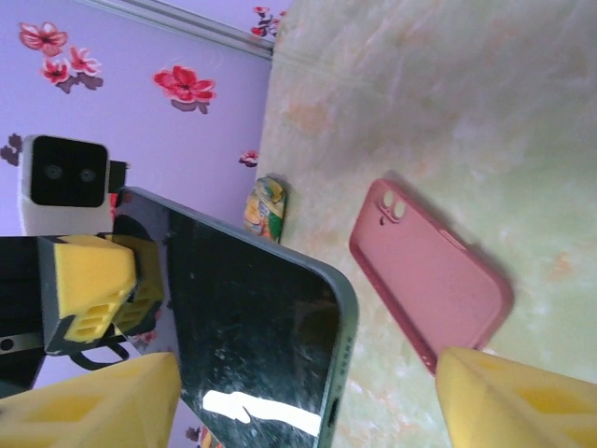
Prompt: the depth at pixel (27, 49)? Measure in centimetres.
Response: The depth is 61.4 cm.

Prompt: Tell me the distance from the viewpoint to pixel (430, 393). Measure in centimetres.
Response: Roughly 23.2 cm.

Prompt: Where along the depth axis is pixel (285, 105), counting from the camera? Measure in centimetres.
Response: The camera is 57.4 cm from pixel (285, 105).

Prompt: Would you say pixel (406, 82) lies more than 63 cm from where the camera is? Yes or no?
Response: No

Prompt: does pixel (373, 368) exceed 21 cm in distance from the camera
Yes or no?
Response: Yes

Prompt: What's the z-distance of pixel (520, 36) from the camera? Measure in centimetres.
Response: 20.8 cm or so.

